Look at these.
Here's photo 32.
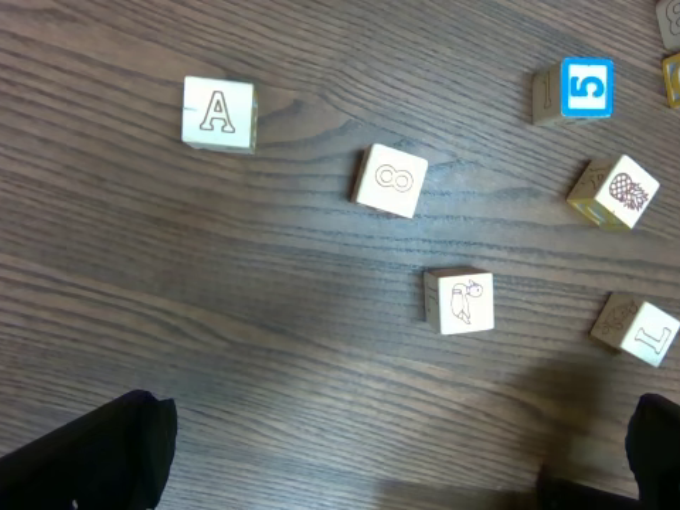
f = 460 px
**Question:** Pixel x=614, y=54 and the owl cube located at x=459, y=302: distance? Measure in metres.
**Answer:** My estimate is 0.180 meters.

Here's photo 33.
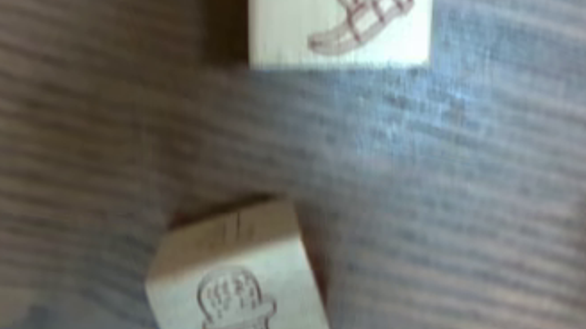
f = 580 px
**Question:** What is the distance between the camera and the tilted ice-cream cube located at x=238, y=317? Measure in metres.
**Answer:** It's 0.104 meters away.

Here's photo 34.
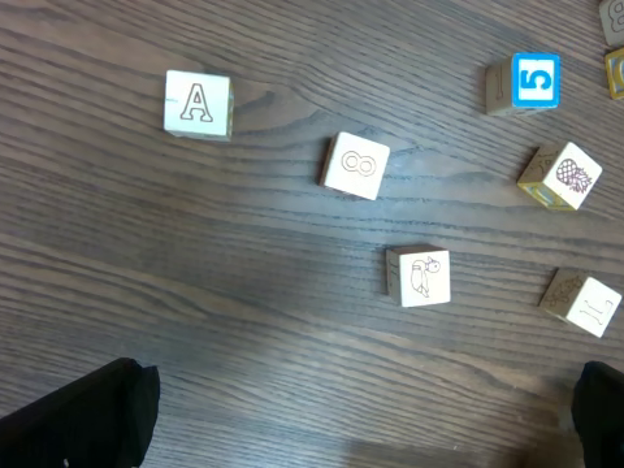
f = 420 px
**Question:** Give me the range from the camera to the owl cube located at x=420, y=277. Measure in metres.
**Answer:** Around 0.235 meters.

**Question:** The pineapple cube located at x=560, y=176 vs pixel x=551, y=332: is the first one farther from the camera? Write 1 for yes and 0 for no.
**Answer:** 0

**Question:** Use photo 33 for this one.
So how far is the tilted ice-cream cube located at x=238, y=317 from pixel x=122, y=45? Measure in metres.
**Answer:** roughly 0.063 meters

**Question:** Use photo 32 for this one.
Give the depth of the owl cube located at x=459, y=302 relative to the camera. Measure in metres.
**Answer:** Somewhere near 0.234 meters.

